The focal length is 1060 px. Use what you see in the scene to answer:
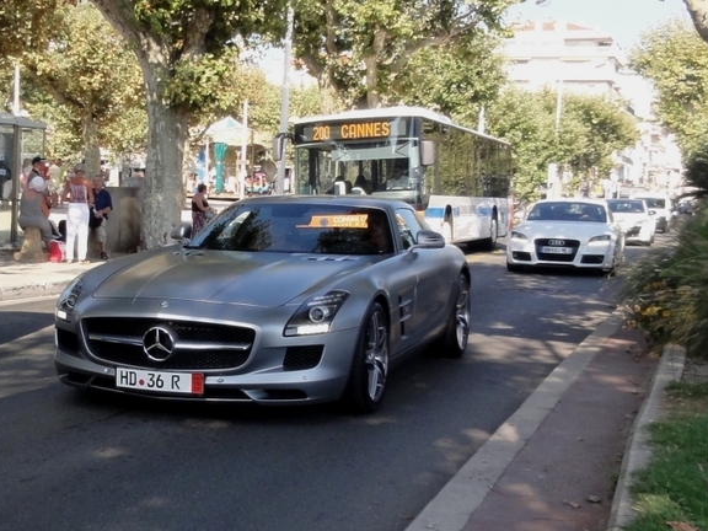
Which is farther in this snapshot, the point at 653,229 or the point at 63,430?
the point at 653,229

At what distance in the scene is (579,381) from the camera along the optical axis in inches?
339

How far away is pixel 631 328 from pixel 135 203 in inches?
487

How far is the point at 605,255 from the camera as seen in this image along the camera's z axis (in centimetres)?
1965

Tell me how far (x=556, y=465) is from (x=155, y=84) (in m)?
14.3

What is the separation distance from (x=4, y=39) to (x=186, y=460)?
17094mm

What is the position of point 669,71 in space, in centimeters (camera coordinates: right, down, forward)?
(1671, -1026, 5641)

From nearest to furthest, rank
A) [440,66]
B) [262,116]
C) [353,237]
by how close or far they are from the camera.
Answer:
[353,237] < [440,66] < [262,116]

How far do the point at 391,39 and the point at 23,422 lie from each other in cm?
2383

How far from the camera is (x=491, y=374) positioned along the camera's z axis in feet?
29.8

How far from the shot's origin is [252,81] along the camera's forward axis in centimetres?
5748

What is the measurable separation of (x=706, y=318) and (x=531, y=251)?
428 inches

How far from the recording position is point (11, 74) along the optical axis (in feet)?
152

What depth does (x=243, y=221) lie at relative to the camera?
8.27m

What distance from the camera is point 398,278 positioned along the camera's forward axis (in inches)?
302

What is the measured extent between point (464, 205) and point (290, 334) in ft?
62.4

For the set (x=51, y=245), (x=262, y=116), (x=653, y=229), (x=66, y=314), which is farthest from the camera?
(x=262, y=116)

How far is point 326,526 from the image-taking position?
488 cm

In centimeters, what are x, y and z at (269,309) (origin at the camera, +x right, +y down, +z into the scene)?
(-51, 26, 642)

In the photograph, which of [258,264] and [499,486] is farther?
[258,264]

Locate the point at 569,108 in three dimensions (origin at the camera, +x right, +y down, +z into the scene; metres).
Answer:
(15.23, -11.07, 75.08)

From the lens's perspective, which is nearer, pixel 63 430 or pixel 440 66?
pixel 63 430

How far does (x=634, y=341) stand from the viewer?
11.1 m
